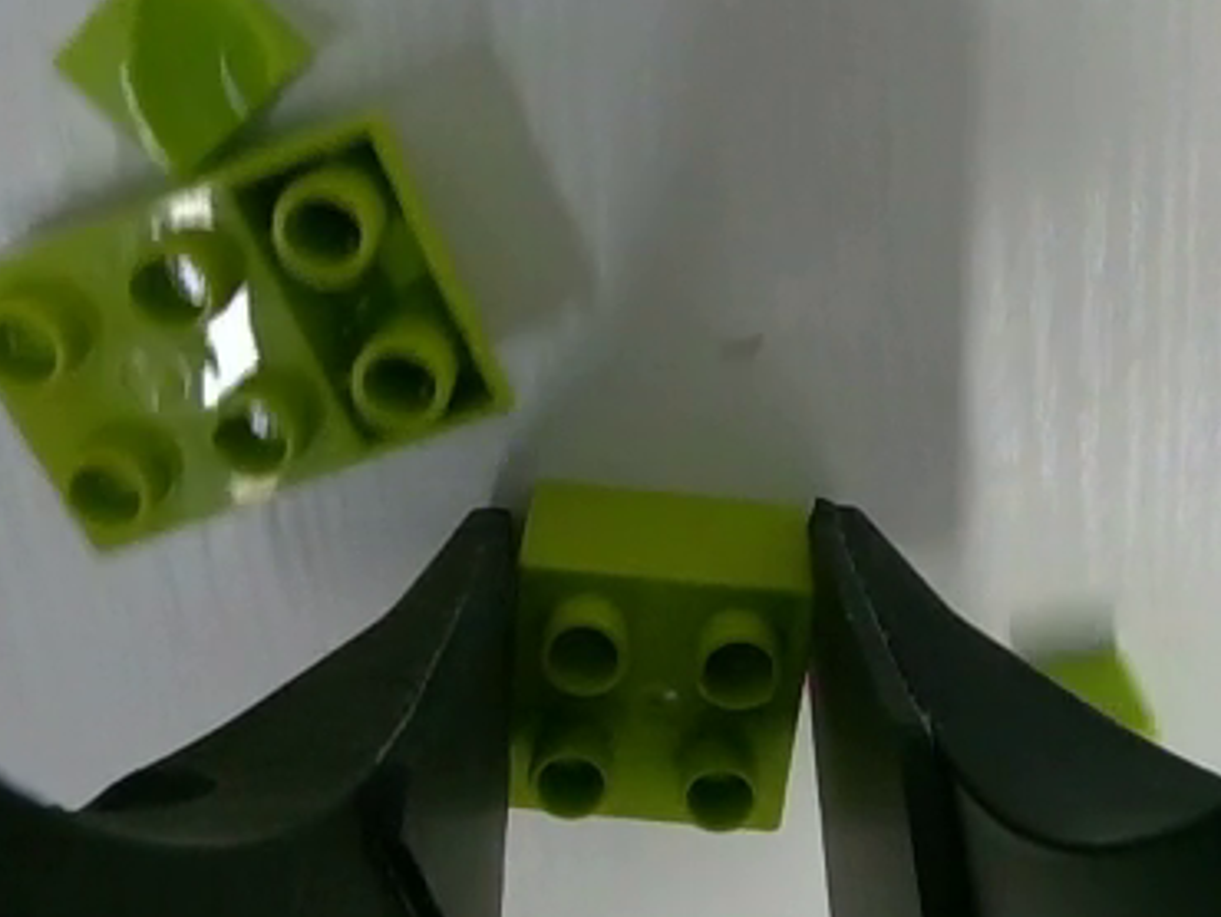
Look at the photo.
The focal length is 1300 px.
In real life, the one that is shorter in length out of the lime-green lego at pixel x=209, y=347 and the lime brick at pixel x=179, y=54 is the lime brick.
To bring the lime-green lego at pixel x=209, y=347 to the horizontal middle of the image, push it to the right.
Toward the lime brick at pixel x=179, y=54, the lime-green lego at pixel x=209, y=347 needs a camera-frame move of 0.3cm to the left, 2.8cm up and 0.0cm back.
